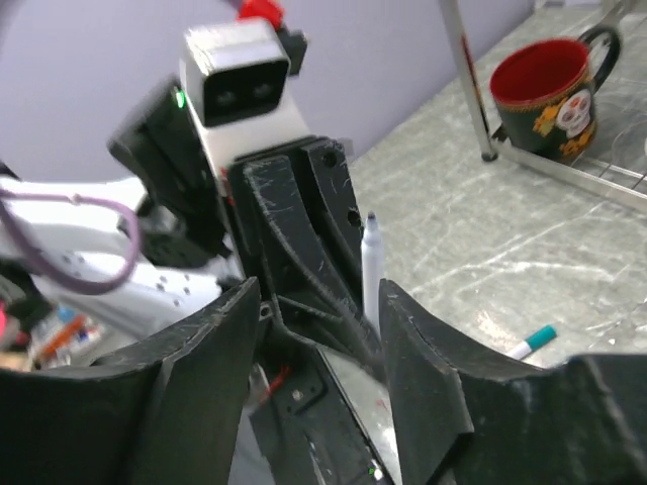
Q: On a slide of this picture viewed from its reverse side, which way from the blue-ended pen at 547,333 is the white pen at 371,241, left or right? Return JSON.
A: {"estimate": "right"}
Q: If the robot visits the white pen at 371,241 first and then the blue-ended pen at 547,333, which way does it travel between them, left or right? Return JSON.
A: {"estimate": "right"}
Q: In standard image coordinates, where y grows downward, which of the blue-ended pen at 547,333 or the white pen at 371,241 has the smaller y value? Return JSON.
A: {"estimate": "the white pen"}
Q: Treating the image as a 2D array with row 0 at the bottom, is the blue-ended pen at 547,333 in a higher-numbered row than the white pen at 371,241? Return JSON.
A: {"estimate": "no"}
